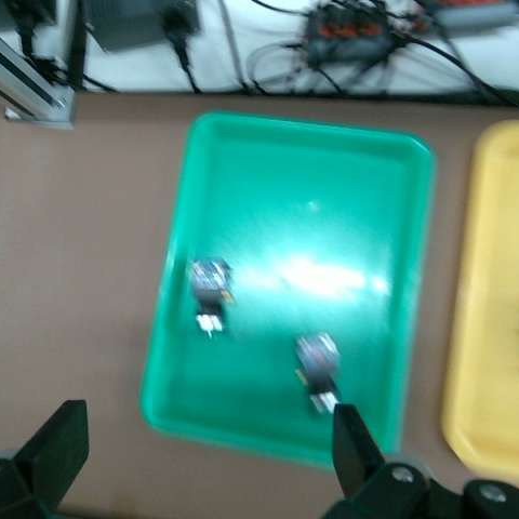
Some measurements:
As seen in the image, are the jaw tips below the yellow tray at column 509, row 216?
Yes.
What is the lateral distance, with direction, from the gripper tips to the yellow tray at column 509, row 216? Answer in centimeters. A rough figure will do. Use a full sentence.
The lateral move that lines the hand up with the yellow tray at column 509, row 216 is 28 cm to the right.
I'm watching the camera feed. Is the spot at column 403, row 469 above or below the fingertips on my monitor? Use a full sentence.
The spot at column 403, row 469 appears below the fingertips in the image.
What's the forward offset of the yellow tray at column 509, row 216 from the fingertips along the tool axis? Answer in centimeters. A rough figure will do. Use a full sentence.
Only counting the approach direction, the yellow tray at column 509, row 216 is forward of the fingertip plane by 26 cm.
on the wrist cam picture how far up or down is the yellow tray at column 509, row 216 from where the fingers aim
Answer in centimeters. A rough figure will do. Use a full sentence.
The vertical component of the yellow tray at column 509, row 216's offset from the gripper axis, in the wrist image, is 7 cm up.
